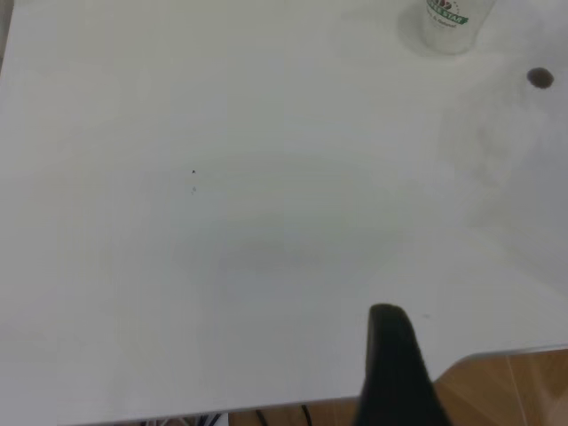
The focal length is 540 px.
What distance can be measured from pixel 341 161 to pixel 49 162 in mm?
294

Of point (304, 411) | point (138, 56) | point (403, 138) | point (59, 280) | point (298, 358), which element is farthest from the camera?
point (304, 411)

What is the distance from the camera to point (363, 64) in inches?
23.43

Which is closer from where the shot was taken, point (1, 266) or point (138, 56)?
point (1, 266)

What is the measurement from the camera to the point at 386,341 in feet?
0.351

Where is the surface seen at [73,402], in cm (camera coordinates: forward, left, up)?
(45.3, 17.9, -15.1)

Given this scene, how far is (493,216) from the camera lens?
511mm

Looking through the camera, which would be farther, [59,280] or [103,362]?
[59,280]

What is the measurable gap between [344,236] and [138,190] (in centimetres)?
20.7

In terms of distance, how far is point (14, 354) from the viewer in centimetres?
47.2

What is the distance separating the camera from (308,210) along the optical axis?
20.52 inches

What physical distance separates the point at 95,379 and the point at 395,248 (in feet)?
0.935

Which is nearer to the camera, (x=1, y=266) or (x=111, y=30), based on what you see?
(x=1, y=266)

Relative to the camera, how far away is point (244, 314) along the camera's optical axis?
48.0 cm

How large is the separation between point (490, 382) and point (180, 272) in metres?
1.063

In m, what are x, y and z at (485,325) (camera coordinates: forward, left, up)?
(0.468, -0.167, -0.091)

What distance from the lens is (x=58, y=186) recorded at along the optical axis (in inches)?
21.33

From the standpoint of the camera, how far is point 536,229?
1.653 feet

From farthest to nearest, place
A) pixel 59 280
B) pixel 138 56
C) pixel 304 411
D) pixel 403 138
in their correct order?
pixel 304 411 → pixel 138 56 → pixel 403 138 → pixel 59 280

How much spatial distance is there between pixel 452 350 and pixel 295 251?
0.160 m

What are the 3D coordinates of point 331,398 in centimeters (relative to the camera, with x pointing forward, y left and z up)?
(44.9, -3.4, -14.8)

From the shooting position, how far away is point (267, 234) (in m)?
0.512

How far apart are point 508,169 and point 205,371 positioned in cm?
34.2
